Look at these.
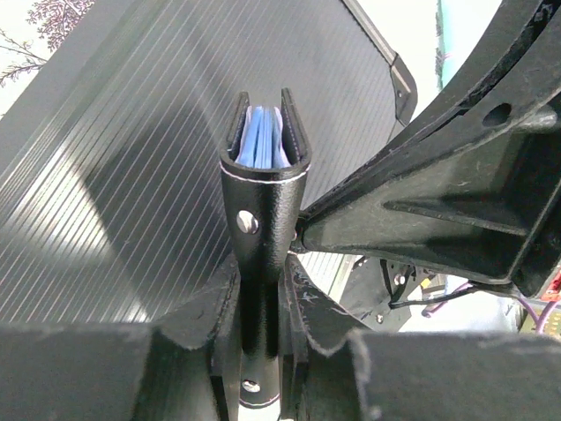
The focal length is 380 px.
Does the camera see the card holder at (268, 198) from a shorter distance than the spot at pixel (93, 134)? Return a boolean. True
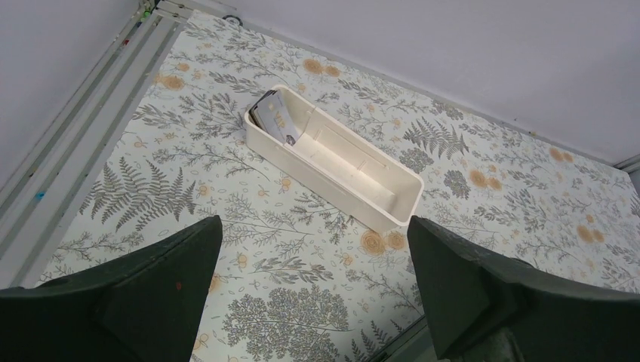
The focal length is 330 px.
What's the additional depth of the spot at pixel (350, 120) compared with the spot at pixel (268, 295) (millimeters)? 190
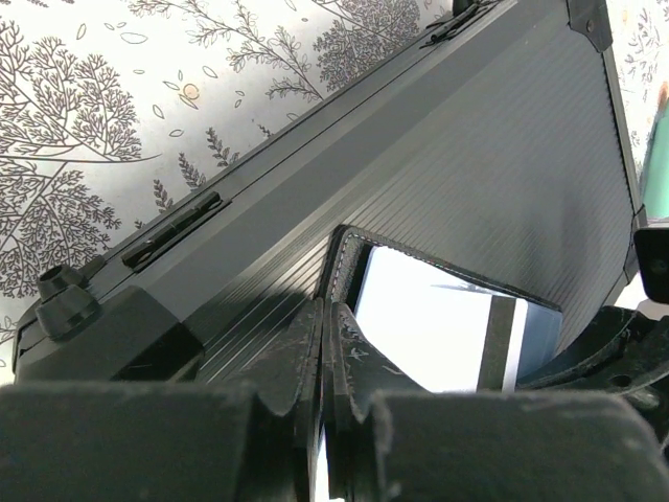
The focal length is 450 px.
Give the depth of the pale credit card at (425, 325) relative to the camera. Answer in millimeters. 171
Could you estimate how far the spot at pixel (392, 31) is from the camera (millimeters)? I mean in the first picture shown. 465
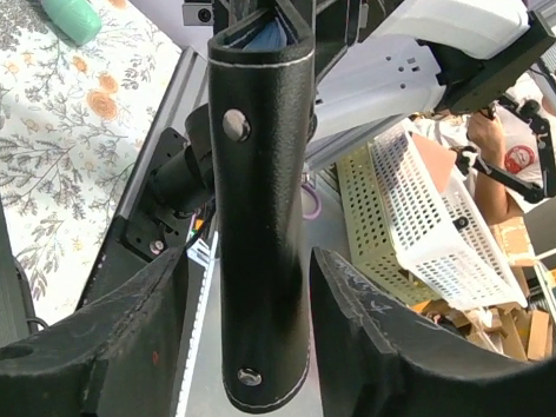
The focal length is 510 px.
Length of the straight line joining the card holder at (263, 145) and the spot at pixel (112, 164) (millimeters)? 472
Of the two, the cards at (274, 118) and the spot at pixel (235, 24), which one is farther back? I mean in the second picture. spot at pixel (235, 24)
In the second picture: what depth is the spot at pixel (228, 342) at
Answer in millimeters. 360
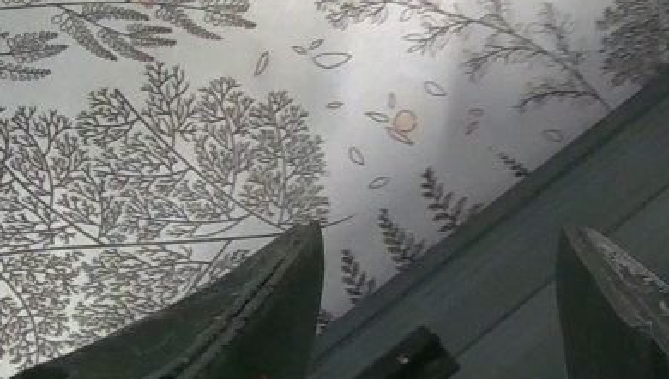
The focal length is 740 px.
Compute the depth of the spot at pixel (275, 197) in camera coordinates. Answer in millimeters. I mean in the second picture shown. 465
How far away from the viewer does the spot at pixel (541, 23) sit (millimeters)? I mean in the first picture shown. 119
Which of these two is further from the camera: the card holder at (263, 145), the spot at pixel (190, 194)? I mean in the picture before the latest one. spot at pixel (190, 194)
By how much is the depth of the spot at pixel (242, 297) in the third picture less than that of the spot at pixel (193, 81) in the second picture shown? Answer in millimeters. 376
